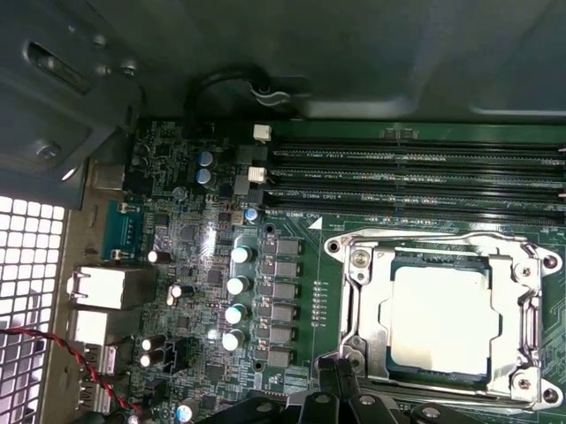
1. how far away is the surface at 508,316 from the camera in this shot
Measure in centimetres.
Somewhere near 14.8 cm.
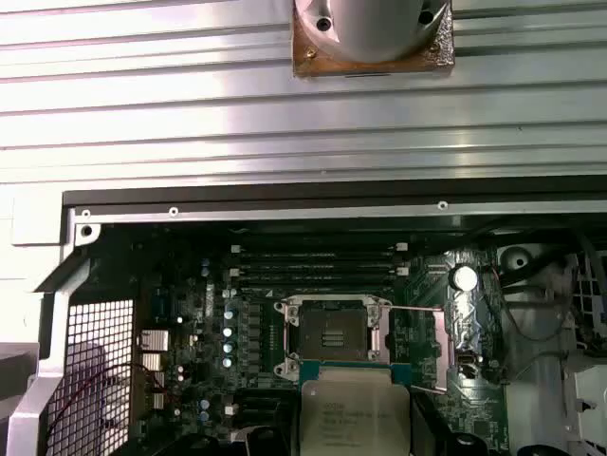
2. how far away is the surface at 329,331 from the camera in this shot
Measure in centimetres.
Somewhere near 31.7 cm.
